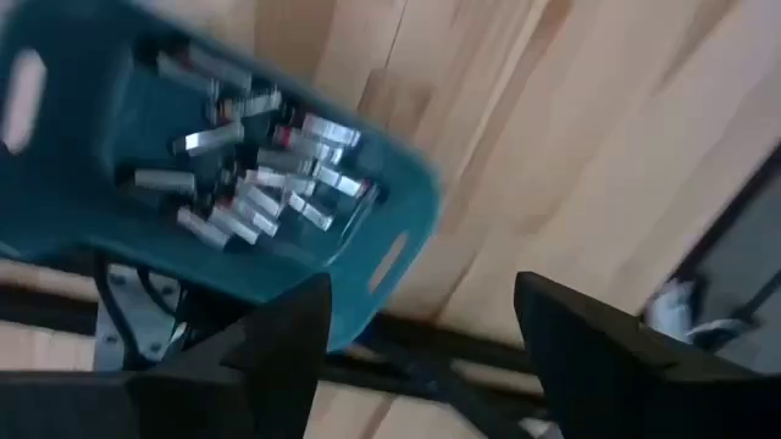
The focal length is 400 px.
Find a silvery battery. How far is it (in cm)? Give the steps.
Location: (299, 205)
Edge pixels: (289, 199), (330, 225)
Size in the image = √((330 - 289)² + (225 - 199)²) = 49 px
True size ≈ 3.5 cm
Depth = focal length · true size / size in the image = 400 · 3.5 / 49 = 28.6 cm
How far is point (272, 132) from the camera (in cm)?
25.5
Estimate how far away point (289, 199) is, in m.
0.275
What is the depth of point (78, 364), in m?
0.314
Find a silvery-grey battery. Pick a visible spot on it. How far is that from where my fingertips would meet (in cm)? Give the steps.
Where the fingertips would meet: pixel (429, 291), depth ≈ 11.0 cm
Silvery-grey battery: pixel (201, 142), depth ≈ 25.0 cm
Forward = object depth - fingertip depth = 25.0 - 11.0 = 14.0 cm
Right of the fingertips ≈ -13.1 cm
Down from the fingertips ≈ -7.0 cm
Total distance = √(forward² + right² + down²) = √(14.0² + (-13.1)² + (-7.0)²) = 20.4 cm
